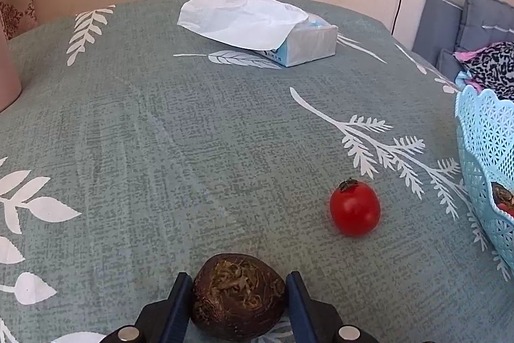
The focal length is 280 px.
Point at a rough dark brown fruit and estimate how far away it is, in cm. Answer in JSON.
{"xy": [238, 302], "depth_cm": 10.3}
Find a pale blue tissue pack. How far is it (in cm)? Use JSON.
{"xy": [308, 42], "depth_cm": 25.1}
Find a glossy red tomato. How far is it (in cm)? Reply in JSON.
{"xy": [354, 208], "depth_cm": 13.7}
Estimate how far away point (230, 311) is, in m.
0.102
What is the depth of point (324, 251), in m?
0.144
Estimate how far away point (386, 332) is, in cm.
11.7
